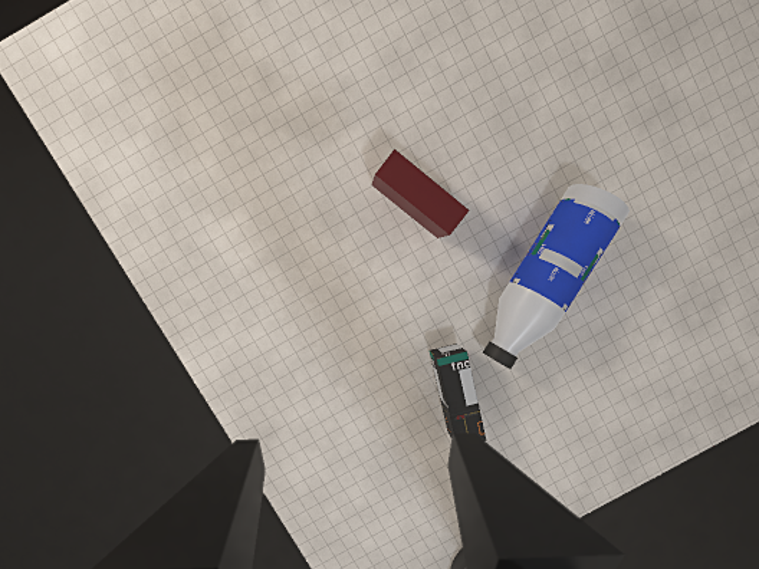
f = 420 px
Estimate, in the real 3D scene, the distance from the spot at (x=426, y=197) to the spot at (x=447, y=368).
15.7 cm
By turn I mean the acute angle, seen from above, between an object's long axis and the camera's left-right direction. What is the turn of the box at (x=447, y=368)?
77°
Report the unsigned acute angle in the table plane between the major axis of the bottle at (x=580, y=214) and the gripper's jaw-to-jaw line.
58°
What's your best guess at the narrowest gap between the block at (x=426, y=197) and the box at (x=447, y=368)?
10.8 cm
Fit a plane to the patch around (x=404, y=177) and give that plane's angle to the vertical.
90°
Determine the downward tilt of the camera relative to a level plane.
84°
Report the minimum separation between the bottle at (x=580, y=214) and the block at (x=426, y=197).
7.4 cm
